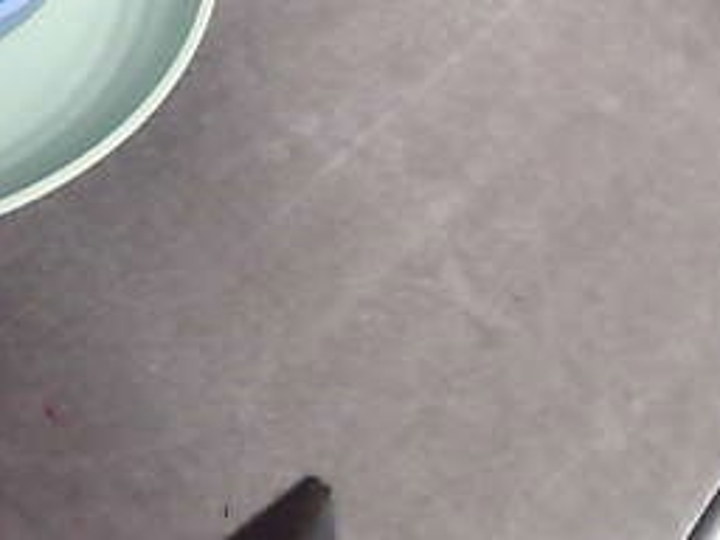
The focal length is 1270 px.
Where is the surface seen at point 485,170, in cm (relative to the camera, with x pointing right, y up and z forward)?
(3.7, 3.0, 38.0)

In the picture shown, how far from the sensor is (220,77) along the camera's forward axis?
1.206 ft

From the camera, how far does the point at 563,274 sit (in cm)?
37.5

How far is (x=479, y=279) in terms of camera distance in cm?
36.6

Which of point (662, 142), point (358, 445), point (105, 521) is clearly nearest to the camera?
point (105, 521)

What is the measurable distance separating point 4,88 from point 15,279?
4.7cm

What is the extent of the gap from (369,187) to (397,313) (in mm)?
38

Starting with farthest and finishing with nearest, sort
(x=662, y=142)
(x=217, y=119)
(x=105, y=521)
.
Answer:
(x=662, y=142) → (x=217, y=119) → (x=105, y=521)

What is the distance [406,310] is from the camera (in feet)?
1.169

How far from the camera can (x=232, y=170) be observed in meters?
0.358

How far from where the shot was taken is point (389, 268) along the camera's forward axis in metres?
0.360

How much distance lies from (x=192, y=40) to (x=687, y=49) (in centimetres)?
18.1

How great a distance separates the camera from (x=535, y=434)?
0.354 metres

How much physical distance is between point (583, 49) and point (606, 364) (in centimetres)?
10.7

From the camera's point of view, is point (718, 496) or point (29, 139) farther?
point (718, 496)

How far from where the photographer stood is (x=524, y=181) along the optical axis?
1.256ft

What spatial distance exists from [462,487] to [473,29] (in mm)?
144

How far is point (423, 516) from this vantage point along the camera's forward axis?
0.337m

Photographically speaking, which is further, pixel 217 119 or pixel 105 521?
pixel 217 119

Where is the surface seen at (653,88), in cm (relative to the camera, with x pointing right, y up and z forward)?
(9.6, 6.0, 41.0)

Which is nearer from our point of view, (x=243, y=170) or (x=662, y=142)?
(x=243, y=170)

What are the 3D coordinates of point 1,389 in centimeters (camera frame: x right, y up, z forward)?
(-8.3, -2.8, 32.0)

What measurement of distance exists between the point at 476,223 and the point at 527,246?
0.017m
